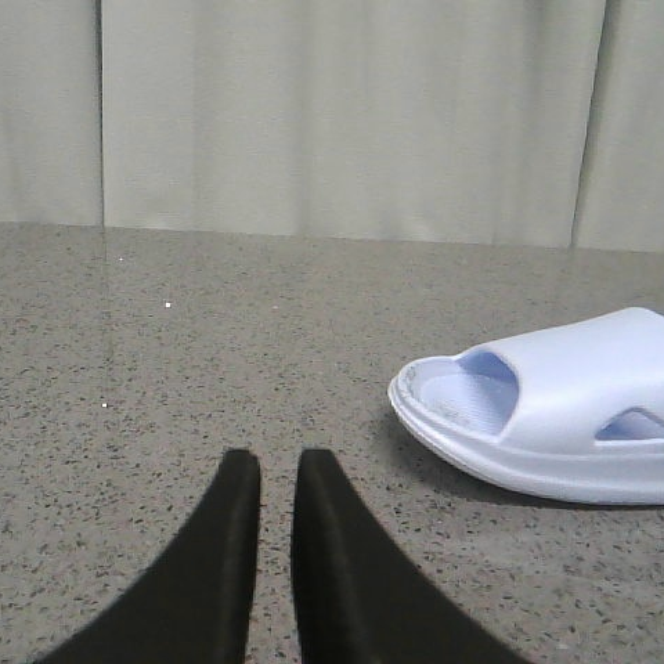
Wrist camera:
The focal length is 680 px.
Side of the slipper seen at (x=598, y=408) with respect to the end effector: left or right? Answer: Right
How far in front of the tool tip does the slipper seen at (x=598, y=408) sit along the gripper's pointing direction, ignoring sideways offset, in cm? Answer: 13.6 cm
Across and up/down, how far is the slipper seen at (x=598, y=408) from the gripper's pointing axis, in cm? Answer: 12.5 cm to the right; 5.9 cm down
